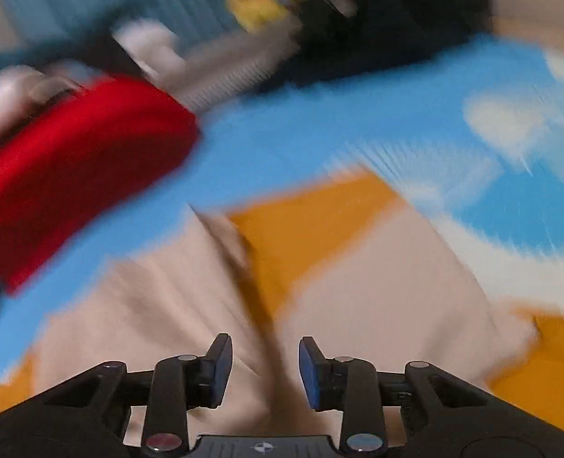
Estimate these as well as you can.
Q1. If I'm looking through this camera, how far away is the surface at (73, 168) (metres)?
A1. 0.547 meters

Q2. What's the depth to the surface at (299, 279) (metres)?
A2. 0.303 meters

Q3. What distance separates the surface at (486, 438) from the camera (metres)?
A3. 0.049 meters

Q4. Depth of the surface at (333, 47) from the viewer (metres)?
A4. 0.766 meters

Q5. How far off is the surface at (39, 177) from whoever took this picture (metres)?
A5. 0.521 meters

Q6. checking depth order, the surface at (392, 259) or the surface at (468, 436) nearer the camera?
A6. The surface at (468, 436)

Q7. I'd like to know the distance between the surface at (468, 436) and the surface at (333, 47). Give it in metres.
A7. 0.879 meters

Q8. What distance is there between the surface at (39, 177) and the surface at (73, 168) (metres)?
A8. 0.073 meters

